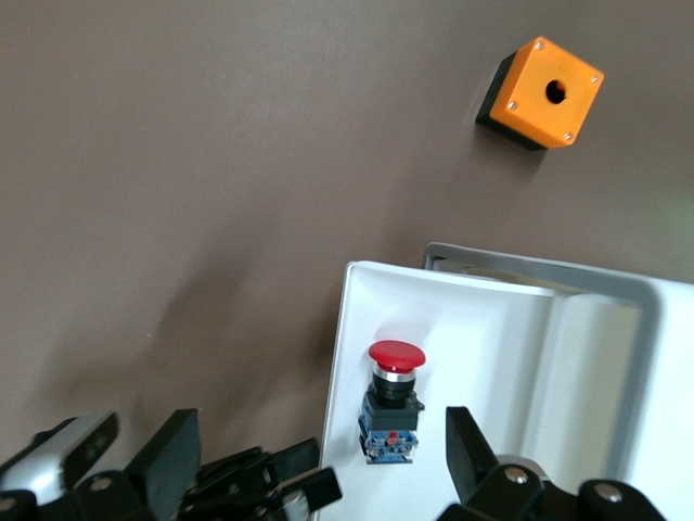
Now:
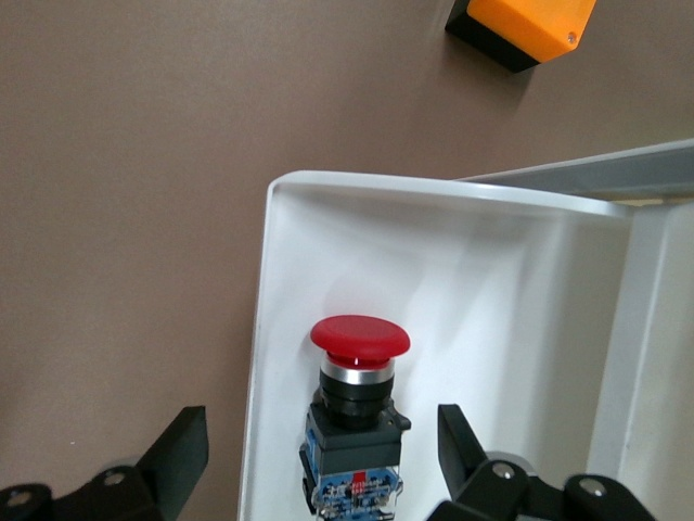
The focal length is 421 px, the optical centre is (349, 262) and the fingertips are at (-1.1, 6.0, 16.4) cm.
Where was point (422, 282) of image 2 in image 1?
[438, 321]
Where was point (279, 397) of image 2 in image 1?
[348, 387]
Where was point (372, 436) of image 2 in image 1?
[401, 412]
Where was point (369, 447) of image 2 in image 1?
[399, 418]
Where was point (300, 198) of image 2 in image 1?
[368, 272]
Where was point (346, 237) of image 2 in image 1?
[392, 294]
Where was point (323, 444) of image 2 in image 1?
[372, 413]
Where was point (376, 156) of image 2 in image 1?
[419, 216]
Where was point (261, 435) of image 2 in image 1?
[336, 407]
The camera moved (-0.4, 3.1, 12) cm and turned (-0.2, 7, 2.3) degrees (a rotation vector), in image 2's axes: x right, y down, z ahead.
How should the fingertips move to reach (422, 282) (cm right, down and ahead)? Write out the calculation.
Match in image 1: (438, 321)
Lens distortion: small
Corrected for the turn = (438, 321) rotated by (0.2, -7, -2.3) degrees = (388, 316)
Disparity in x = 388 - 422 = -34 px
Pixels from centre = 388 - 349 = 39 px
Depth = (focal length * move right - pixels from centre * move ahead) / disparity = (421 * (-0.4) - 39 * 12) / (-34) = (-168.4 - 468) / (-34) = -636.4 / (-34) = 18.7 cm
Right of the camera = (x - centre x) * depth / focal length = (422 - 349) * 18.7 / 421 = 3.2 cm
Down from the camera = (y - centre y) * depth / focal length = (282 - 262) * 18.7 / 421 = 0.9 cm
Offset = (right, down, depth) - fingertips = (3.2, 0.9, 18.7) - (-1.1, 6.0, 16.4) = (4.3, -5.1, 2.3) cm
Would closing now pinch that exact spot? no
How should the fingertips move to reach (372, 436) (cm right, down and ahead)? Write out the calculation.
Match in image 1: (401, 412)
Lens distortion: small
Corrected for the turn = (401, 412) rotated by (0.2, -7, -2.3) degrees = (355, 408)
Disparity in y = 408 - 436 = -28 px
Pixels from centre = 408 - 262 = 146 px
Depth = (focal length * move down - pixels from centre * move ahead) / disparity = (421 * 3.1 - 146 * 12) / (-28) = (1305.1 - 1752) / (-28) = -446.9 / (-28) = 16.0 cm
Right of the camera = (x - centre x) * depth / focal length = (372 - 349) * 16.0 / 421 = 0.9 cm
Down from the camera = (y - centre y) * depth / focal length = (436 - 262) * 16.0 / 421 = 6.6 cm
Offset = (right, down, depth) - fingertips = (0.9, 6.6, 16.0) - (-1.1, 6.0, 16.4) = (2.0, 0.6, -0.4) cm
Would closing now pinch that exact spot? yes
